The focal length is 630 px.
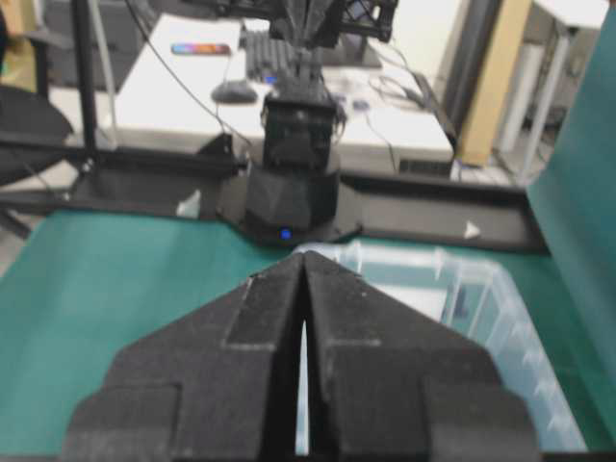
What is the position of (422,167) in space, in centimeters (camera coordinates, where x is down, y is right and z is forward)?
(-8.5, 14.0, 74.2)

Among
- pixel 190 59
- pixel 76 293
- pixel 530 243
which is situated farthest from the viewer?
pixel 190 59

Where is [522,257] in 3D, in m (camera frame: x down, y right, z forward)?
(0.019, 0.231, 0.664)

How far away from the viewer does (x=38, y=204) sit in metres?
0.621

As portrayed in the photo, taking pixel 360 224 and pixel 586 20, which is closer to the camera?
pixel 360 224

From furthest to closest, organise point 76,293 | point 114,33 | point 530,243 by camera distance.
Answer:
point 114,33
point 530,243
point 76,293

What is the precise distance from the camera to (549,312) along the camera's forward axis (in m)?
0.600

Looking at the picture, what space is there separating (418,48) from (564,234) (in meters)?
0.511

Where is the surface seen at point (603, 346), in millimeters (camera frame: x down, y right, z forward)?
(91, 254, 531)

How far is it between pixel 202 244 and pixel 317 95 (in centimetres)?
18.4

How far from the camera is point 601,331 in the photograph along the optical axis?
0.536 m

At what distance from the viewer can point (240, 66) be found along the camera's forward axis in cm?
83.0

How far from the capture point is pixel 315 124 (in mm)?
544

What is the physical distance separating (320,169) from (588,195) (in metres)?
0.247

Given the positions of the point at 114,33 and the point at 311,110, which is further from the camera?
the point at 114,33

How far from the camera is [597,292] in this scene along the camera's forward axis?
0.549 m

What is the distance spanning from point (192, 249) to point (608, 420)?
1.284 ft

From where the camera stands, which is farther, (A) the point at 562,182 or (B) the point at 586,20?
(B) the point at 586,20

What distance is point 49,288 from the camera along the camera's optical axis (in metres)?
0.544

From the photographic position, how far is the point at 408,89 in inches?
32.87

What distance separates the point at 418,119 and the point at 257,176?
0.293 m

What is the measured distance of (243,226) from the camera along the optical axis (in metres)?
0.600

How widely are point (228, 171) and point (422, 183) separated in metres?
0.213
